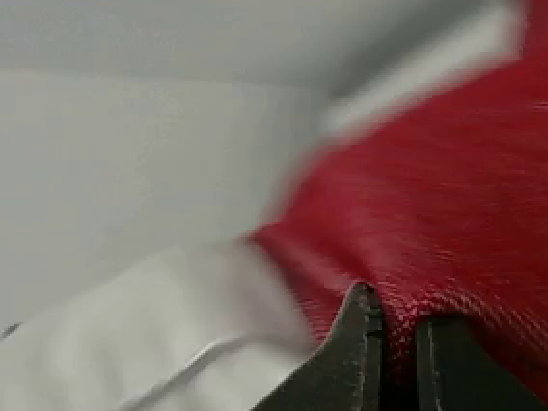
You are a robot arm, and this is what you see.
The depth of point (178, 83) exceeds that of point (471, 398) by 88 centimetres.
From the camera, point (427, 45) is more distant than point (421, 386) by 66 centimetres.
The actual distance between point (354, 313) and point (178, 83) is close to 87 centimetres.
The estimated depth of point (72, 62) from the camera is 88 centimetres.
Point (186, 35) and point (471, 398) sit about 78 centimetres from each other.
